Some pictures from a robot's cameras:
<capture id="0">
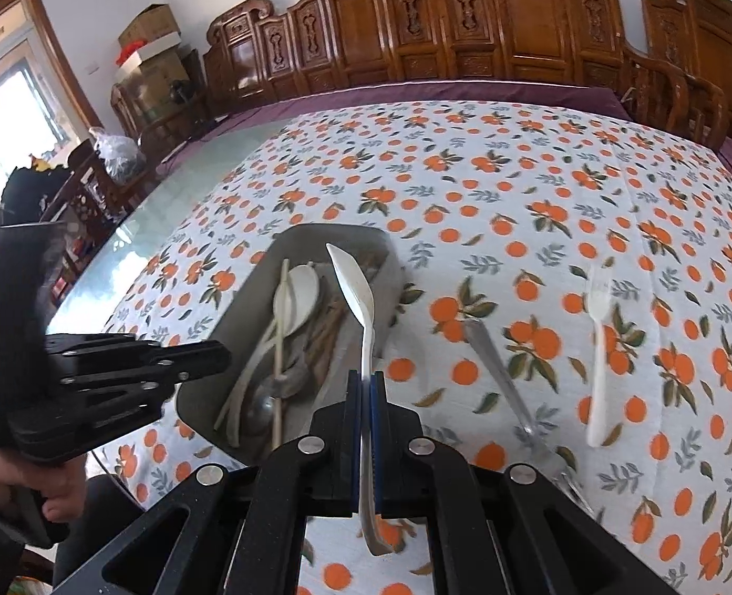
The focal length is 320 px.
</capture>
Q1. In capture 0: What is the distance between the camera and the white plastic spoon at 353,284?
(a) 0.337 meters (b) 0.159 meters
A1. b

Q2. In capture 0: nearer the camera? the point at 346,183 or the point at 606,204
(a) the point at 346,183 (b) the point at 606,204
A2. b

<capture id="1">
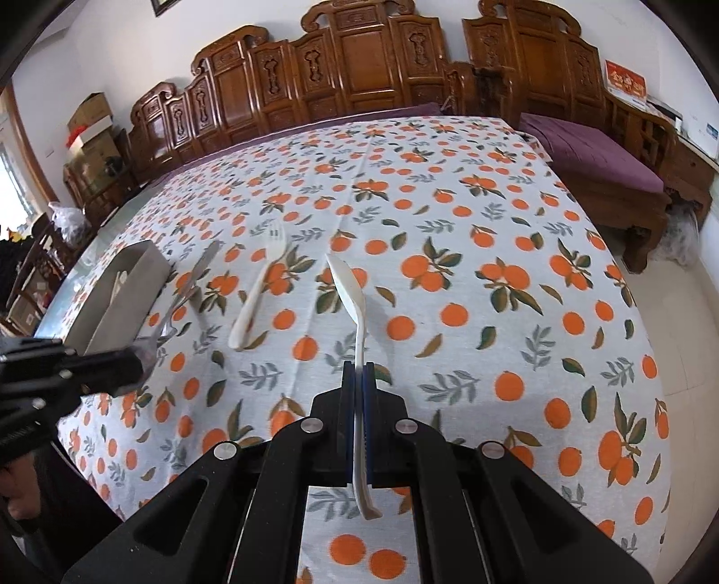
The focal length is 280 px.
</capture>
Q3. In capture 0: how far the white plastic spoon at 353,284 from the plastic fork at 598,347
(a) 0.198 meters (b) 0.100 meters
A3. a

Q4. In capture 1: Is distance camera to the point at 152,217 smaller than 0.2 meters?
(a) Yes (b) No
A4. b

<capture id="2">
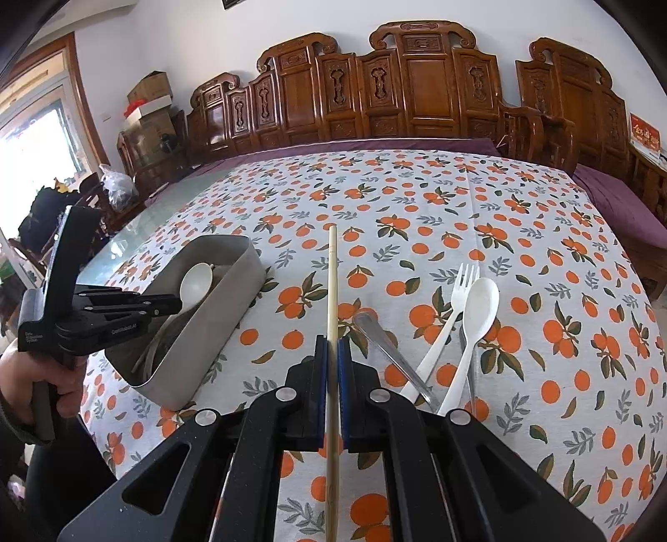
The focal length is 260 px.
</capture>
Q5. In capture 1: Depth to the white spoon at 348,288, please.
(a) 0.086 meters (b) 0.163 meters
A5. b

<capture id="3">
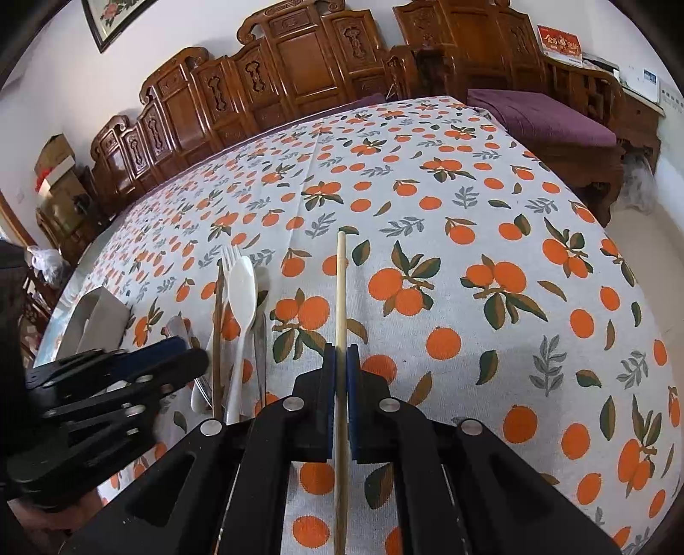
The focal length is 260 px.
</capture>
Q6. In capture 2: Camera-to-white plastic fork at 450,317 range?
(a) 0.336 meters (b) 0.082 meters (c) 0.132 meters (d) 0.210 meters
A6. d

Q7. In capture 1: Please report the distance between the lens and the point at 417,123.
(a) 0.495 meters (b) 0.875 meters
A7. a

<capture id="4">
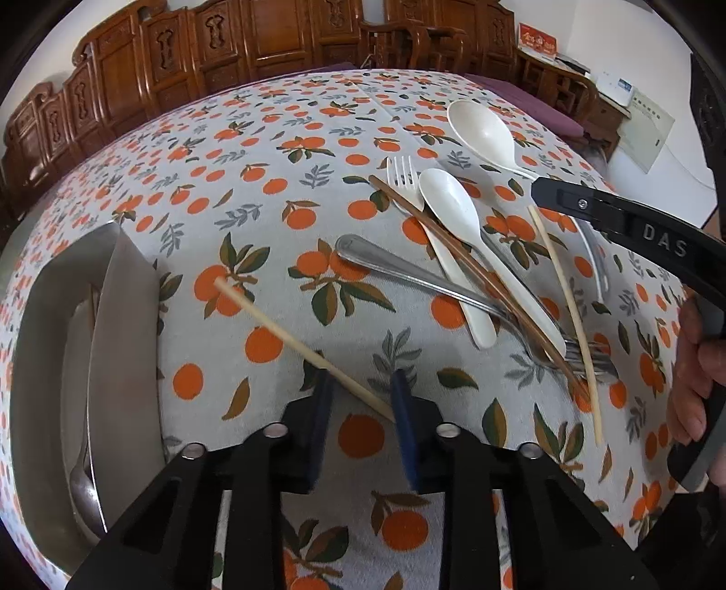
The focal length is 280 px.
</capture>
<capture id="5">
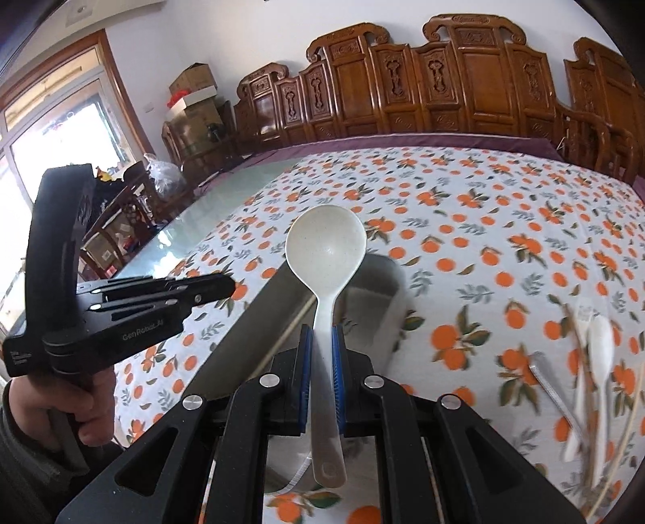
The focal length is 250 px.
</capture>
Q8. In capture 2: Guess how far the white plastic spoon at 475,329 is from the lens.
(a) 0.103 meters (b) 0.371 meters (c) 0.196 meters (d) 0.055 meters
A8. c

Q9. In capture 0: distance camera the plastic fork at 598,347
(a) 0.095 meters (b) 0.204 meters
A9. b

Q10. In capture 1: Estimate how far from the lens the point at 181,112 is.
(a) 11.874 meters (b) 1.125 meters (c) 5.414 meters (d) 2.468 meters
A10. b

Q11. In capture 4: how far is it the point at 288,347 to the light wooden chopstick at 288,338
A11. 0.005 meters.

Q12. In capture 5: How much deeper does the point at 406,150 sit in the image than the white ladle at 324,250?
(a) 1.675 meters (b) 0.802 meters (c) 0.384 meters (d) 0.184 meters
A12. c

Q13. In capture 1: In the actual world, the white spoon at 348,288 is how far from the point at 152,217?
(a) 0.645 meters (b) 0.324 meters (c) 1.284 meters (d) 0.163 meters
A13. a

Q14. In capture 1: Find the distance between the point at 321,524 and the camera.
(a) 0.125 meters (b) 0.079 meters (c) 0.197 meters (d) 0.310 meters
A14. a

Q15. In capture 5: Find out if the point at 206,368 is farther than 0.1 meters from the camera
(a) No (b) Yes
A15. b

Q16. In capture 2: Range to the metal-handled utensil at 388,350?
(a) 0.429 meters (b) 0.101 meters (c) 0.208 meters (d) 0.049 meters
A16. c

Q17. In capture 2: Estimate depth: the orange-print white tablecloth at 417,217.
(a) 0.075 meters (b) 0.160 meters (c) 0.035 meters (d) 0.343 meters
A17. d

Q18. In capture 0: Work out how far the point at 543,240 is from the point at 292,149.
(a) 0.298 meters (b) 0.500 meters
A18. b

